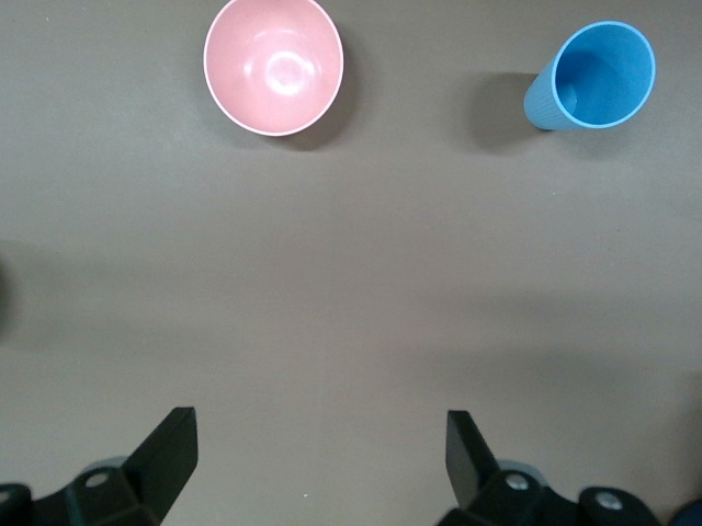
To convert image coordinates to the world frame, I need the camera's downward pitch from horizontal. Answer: 80°
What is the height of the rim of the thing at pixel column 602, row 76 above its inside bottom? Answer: 0.10 meters
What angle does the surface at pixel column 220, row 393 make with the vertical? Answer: 90°
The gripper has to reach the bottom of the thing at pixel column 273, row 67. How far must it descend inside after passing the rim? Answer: 0.04 meters
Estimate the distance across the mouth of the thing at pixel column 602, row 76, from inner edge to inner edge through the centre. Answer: 0.08 meters
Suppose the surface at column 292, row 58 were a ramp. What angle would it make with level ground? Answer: 10°
